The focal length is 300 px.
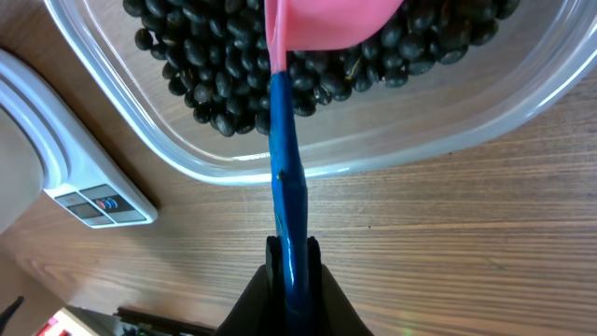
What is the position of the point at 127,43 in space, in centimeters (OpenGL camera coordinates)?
(-7.1, 5.2, -12.6)

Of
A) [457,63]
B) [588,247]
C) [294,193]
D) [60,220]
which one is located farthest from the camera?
[60,220]

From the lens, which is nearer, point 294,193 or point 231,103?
point 294,193

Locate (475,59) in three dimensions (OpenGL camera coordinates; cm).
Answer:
(5.7, 3.4, -9.5)

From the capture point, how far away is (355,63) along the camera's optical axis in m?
0.118

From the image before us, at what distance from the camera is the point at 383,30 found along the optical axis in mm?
109

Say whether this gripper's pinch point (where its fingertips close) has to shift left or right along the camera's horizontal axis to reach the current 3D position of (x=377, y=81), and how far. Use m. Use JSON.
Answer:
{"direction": "right", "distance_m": 0.032}

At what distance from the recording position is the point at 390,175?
0.612 feet

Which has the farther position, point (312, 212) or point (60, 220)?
point (60, 220)

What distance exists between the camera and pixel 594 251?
6.51 inches

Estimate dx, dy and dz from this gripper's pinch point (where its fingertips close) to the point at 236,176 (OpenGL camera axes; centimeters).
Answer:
(-2.5, 3.1, -3.4)

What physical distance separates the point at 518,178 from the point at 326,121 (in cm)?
11.0

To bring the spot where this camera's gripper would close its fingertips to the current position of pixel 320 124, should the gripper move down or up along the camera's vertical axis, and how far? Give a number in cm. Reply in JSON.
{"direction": "up", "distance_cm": 5.3}

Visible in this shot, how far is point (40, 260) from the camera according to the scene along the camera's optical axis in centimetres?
71.5

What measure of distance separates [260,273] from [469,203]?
14.6 centimetres

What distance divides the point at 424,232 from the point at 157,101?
0.590 ft

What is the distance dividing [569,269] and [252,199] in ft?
0.706

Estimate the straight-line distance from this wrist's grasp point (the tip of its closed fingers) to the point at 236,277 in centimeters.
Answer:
28.3

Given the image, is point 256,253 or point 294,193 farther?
point 256,253

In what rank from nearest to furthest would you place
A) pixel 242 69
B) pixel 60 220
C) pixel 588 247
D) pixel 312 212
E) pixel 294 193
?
pixel 294 193
pixel 242 69
pixel 588 247
pixel 312 212
pixel 60 220

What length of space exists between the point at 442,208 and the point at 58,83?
322mm

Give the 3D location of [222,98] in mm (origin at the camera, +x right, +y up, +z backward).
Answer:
(-33, 32, -139)

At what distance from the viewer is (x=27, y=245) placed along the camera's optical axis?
678 millimetres

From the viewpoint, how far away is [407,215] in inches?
7.87

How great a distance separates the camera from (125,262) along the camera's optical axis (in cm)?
47.8

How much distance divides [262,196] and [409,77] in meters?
0.161

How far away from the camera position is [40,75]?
26.2 centimetres
